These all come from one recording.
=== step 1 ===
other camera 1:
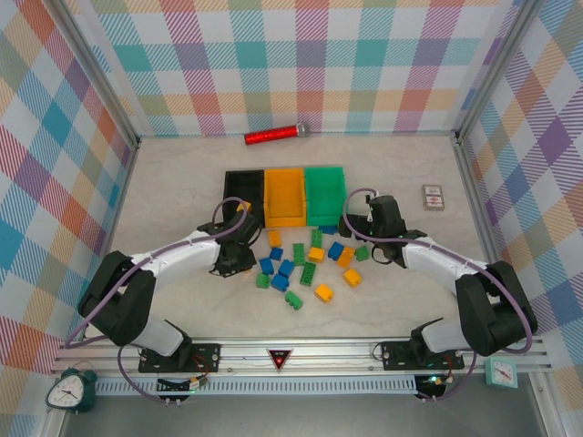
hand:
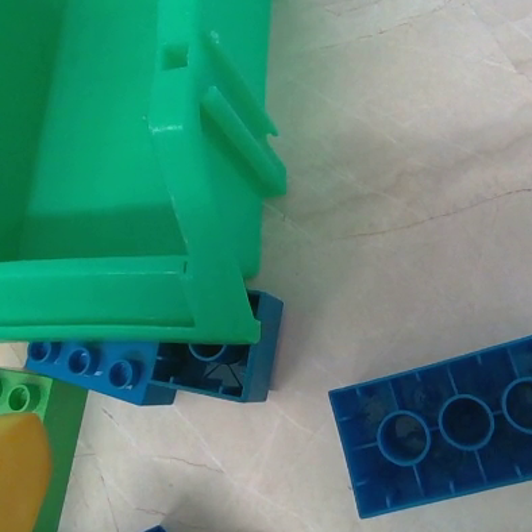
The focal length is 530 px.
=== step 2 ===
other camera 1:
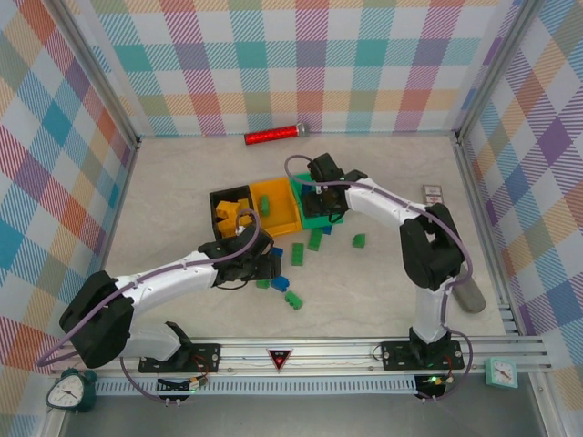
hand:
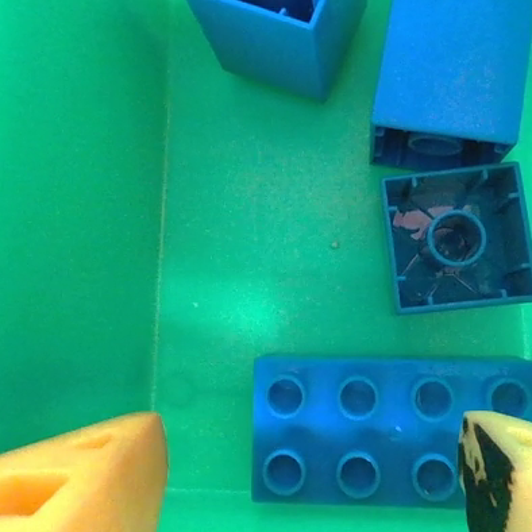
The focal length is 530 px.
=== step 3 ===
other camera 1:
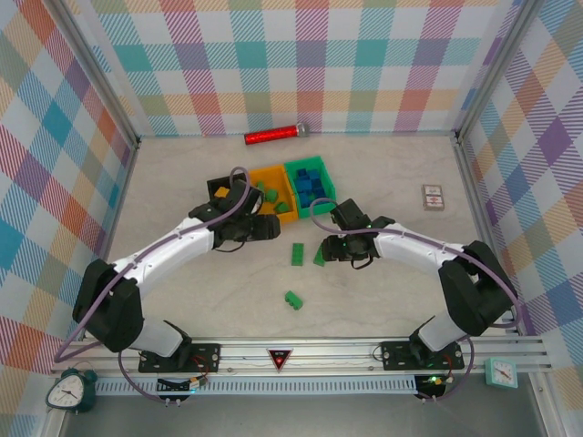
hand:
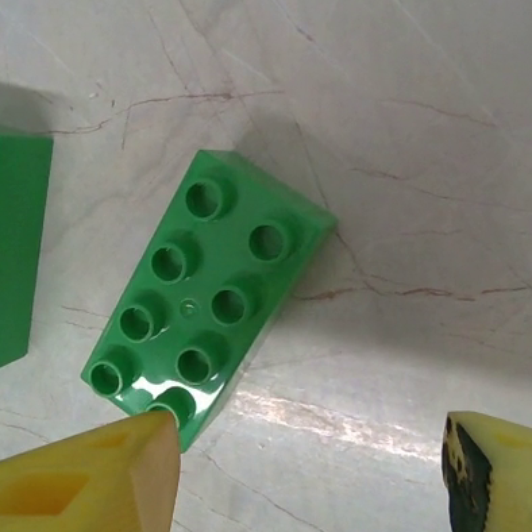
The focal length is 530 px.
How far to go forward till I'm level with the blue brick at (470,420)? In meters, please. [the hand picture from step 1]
Around 0.032 m.
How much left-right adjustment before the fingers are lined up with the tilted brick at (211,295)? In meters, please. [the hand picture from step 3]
Left: 0.021 m.
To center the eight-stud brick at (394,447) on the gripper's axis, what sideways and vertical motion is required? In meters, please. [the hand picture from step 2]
Right: 0.021 m; down: 0.029 m.
